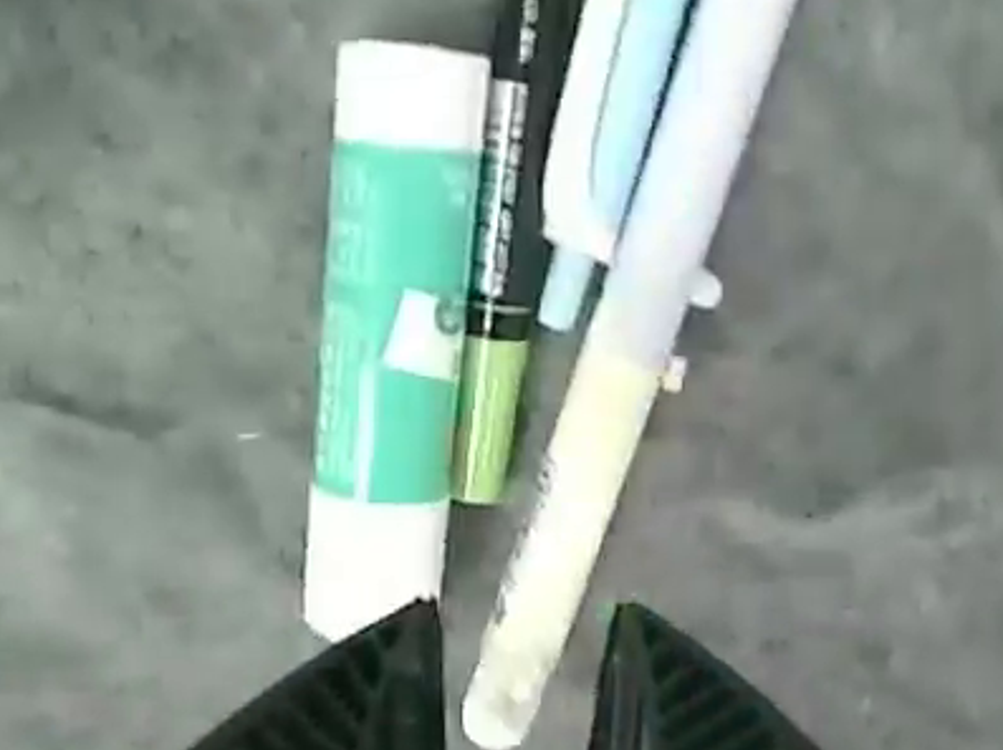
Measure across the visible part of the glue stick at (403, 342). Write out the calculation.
Actual span ≈ 1.9 cm
Edge pixels: (322, 337), (461, 346)
Apparent span = √((461 - 322)² + (346 - 337)²) = 139 px
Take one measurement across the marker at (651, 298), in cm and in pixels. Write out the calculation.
Actual span ≈ 1.2 cm
Edge pixels: (607, 283), (686, 310)
Apparent span = √((686 - 607)² + (310 - 283)²) = 83 px
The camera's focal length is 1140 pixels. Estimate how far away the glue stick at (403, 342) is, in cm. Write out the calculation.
Depth = focal length · actual span / apparent span = 1140 · 1.9 / 139 = 15.6 cm
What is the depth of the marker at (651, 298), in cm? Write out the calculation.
Depth = focal length · actual span / apparent span = 1140 · 1.2 / 83 = 16.5 cm
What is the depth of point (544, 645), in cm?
17.5
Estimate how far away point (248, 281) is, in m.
0.17
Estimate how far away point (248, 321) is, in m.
0.17
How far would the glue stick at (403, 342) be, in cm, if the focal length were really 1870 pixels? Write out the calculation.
Depth = focal length · actual span / apparent span = 1870 · 1.9 / 139 = 25.6 cm
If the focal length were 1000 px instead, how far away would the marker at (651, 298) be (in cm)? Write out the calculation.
Depth = focal length · actual span / apparent span = 1000 · 1.2 / 83 = 14.5 cm
